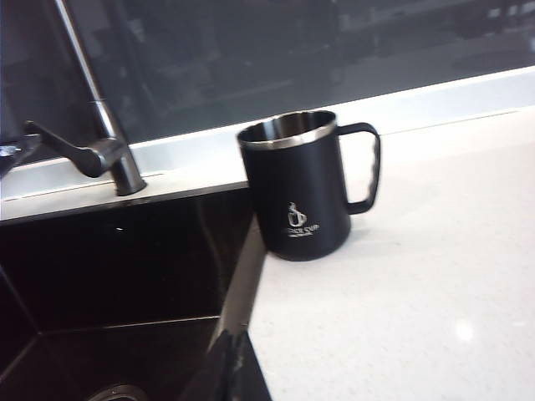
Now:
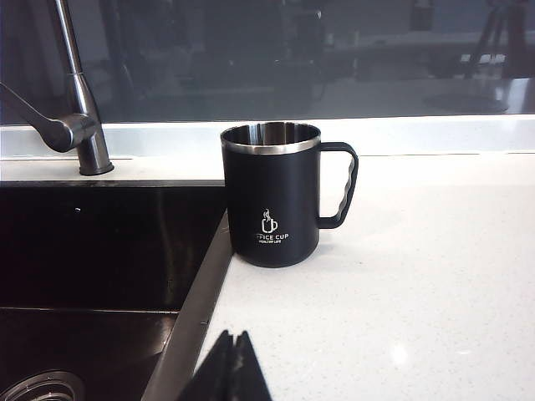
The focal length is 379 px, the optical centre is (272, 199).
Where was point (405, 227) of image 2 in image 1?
[442, 200]
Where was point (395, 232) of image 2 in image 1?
[433, 207]
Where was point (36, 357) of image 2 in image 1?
[101, 374]
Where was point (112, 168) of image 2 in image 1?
[145, 185]
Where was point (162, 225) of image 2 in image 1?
[199, 233]
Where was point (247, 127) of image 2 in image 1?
[262, 124]
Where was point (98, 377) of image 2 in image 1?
[160, 386]
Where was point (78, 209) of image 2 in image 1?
[119, 229]
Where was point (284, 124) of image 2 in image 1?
[299, 114]
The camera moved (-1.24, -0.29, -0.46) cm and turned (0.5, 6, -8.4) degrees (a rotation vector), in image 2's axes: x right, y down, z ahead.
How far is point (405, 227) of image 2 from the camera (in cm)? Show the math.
In image 1: (442, 200)
Lens distortion: small
With the camera's turn undone = (442, 200) rotated by (-0.5, -6, 8.4) degrees = (394, 224)
Disparity in x = 394 - 405 = -11 px
Pixels from centre = 394 - 272 = 122 px
Depth = (focal length * move right - pixels from centre * move ahead) / disparity = (379 * (-1.24) - 122 * (-0.46)) / (-11) = (-469.96 - (-56.12)) / (-11) = -413.84 / (-11) = 37.6 cm
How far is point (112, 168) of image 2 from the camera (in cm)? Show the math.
In image 1: (145, 185)
Lens distortion: small
With the camera's turn undone = (145, 185) rotated by (-0.5, -6, 8.4) degrees = (103, 166)
Disparity in x = 103 - 112 = -9 px, too small to triangulate
Estimated depth: about 58.8 cm
